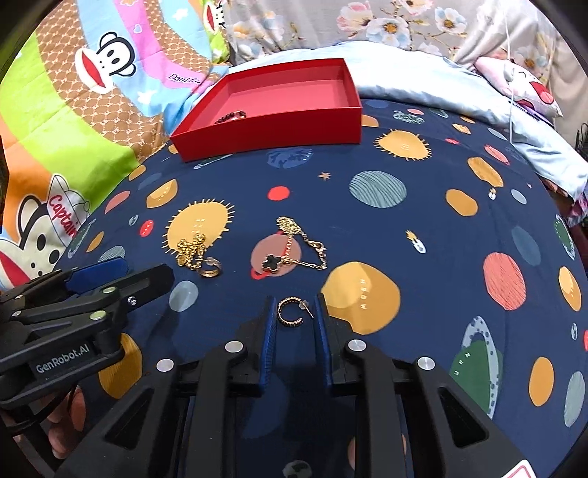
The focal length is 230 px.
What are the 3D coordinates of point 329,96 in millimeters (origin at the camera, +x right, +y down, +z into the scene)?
(57, -255, 319)

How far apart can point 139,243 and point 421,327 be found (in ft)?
0.808

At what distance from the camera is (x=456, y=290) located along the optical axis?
0.118 m

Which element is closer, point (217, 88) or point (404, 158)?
point (404, 158)

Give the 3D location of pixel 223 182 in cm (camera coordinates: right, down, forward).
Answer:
(-7.6, -6.8, 22.6)

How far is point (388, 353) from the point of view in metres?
0.105

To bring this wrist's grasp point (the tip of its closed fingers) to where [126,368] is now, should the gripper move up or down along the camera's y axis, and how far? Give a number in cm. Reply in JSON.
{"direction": "down", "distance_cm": 5.0}

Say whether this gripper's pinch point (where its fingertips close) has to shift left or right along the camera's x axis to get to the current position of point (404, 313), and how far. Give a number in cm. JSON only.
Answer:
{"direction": "right", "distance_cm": 6.2}

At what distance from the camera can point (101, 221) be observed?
0.233m

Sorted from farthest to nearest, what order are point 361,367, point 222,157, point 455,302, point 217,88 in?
point 217,88 > point 222,157 > point 455,302 > point 361,367

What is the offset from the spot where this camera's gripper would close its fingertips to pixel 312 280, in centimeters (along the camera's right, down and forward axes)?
(1.0, -1.6, 1.3)

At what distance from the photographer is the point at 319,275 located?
0.471 feet

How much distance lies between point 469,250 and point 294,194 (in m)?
0.152

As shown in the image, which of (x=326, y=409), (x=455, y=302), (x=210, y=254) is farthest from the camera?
(x=210, y=254)

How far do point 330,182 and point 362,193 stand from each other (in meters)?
0.031

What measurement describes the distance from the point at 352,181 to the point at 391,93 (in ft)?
0.983

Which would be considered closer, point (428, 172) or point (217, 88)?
point (428, 172)

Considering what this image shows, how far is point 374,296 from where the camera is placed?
12.8 centimetres

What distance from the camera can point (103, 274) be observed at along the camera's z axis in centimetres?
13.2

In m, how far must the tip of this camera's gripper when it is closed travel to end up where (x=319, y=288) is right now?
0.020

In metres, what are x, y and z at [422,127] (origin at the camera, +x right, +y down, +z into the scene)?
(0.189, -0.178, 0.264)

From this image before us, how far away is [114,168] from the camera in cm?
29.8

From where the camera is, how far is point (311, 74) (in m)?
0.352

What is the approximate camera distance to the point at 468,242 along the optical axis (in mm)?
138

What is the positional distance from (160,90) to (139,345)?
24.35 inches

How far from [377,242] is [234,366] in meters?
0.122
